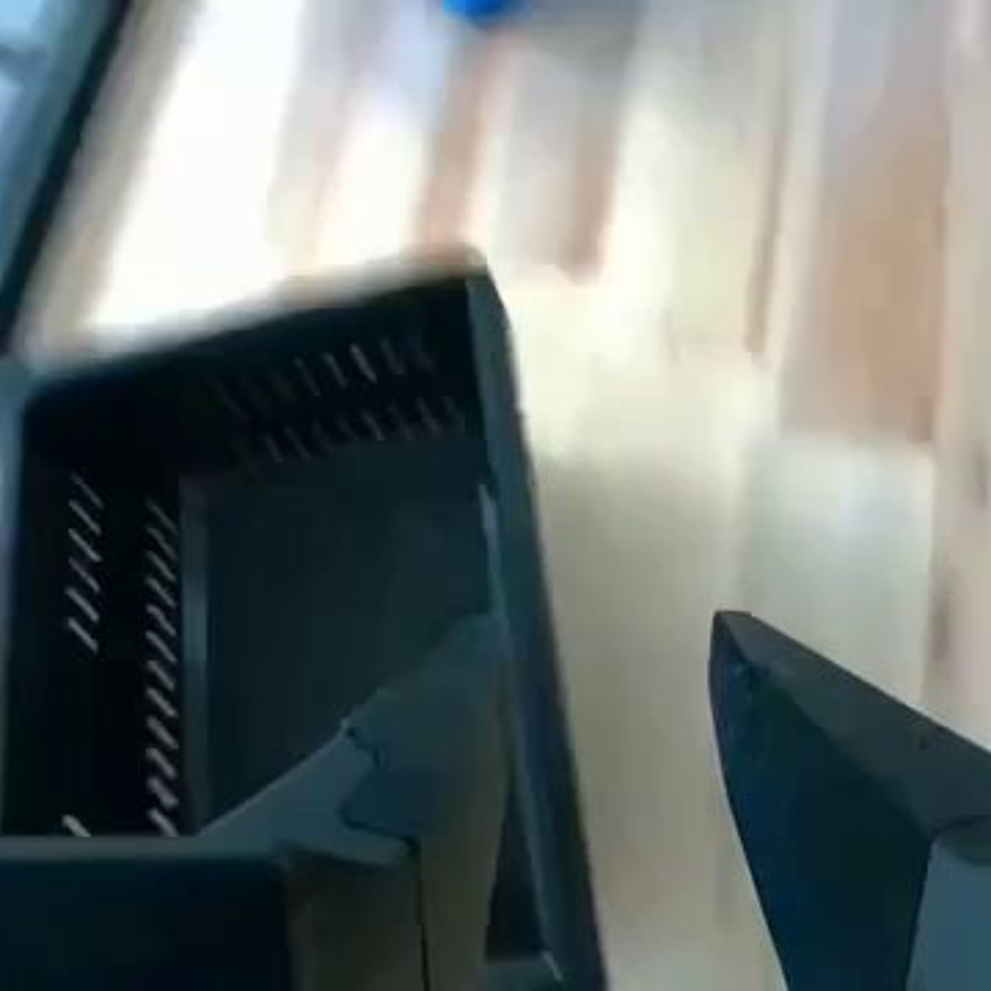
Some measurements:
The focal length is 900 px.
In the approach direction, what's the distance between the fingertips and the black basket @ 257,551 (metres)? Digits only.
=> 0.118
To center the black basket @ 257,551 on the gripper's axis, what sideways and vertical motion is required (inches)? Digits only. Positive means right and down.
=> -3.3, 1.4
